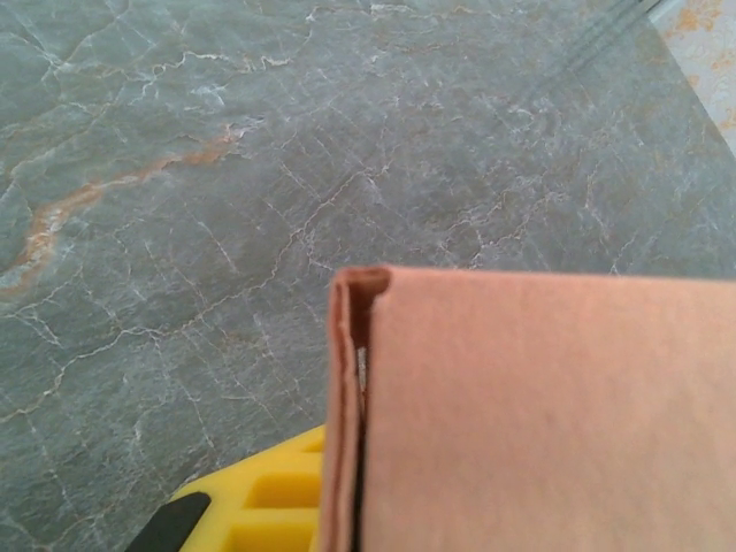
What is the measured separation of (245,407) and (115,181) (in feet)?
0.28

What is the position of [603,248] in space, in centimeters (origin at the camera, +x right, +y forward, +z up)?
(15.3, 28.6, 1.8)

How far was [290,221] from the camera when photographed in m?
0.18

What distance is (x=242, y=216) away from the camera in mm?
167

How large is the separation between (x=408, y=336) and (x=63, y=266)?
0.12m

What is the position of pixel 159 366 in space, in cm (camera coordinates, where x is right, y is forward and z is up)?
(-6.1, 13.4, -2.7)

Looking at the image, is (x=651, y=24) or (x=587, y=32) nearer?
(x=587, y=32)

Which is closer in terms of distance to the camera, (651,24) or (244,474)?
(244,474)

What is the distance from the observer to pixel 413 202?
0.706 feet

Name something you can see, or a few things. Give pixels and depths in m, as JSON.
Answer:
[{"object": "table", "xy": [231, 173], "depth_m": 0.172}, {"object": "paper box", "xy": [541, 415], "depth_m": 0.052}]

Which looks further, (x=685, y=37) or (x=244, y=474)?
(x=685, y=37)

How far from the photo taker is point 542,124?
12.17 inches

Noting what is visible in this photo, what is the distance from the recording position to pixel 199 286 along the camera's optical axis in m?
0.15

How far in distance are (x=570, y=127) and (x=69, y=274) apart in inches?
13.00

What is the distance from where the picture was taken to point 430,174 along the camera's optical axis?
230 millimetres

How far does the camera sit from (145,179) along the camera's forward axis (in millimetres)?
154

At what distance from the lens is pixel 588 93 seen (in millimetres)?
370

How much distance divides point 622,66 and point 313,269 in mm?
431
